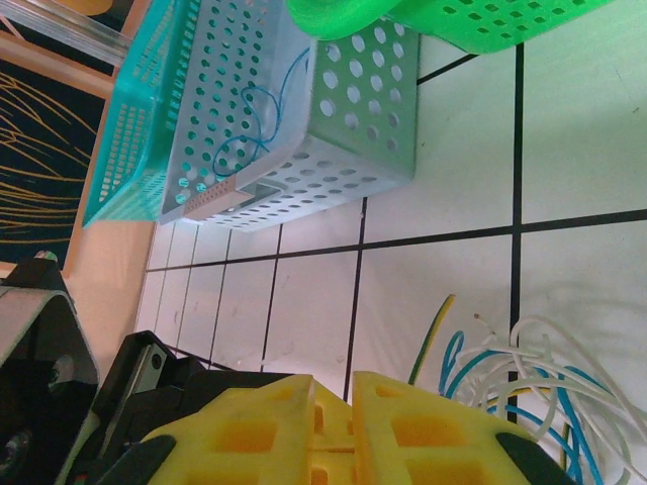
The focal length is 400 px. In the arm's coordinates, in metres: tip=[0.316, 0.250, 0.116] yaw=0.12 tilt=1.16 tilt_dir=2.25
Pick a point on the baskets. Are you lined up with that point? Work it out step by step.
Baskets: pixel (345, 131)
Going straight down, the gripper lands at: (538, 403)
Offset right in the image ≈ -0.033 m
Offset up in the image ≈ 0.120 m
Image right, in the arm's axes = (cos(yaw), sin(yaw)) = (cos(0.12), sin(0.12)) = (0.993, 0.120)
Image up, in the arm's axes = (-sin(yaw), cos(yaw)) = (-0.120, 0.993)
Move = offset right · image right + offset up · image up = -0.033 · (0.993, 0.120) + 0.120 · (-0.120, 0.993) = (-0.047, 0.115) m
Goal = tip + move = (0.316, 0.250) + (-0.047, 0.115) = (0.269, 0.365) m
Length of the move = √((-0.047)² + 0.115²) = 0.124 m
Lined up (within 0.02 m)? 0.124 ≥ 0.02, so no
